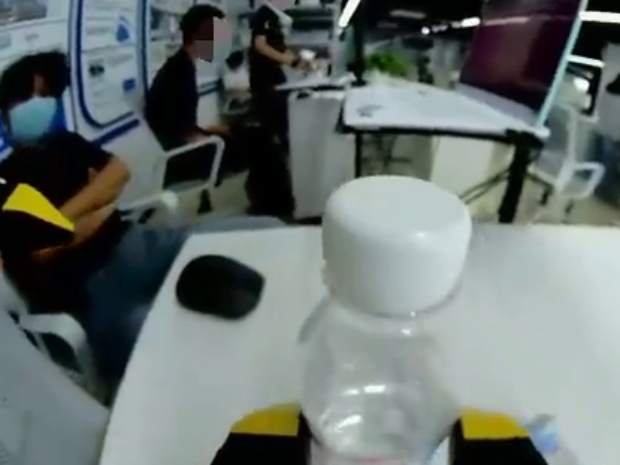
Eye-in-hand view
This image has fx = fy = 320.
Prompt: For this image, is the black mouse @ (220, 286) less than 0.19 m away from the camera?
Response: no

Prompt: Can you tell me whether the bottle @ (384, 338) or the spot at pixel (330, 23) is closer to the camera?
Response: bottle @ (384, 338)

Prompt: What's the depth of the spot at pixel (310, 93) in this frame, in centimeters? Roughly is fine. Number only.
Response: 156

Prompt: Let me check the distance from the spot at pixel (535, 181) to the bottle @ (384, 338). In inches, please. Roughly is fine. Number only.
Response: 81

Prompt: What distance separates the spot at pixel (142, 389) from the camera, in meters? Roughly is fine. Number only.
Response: 0.21

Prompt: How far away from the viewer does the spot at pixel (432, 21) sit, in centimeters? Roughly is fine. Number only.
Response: 380

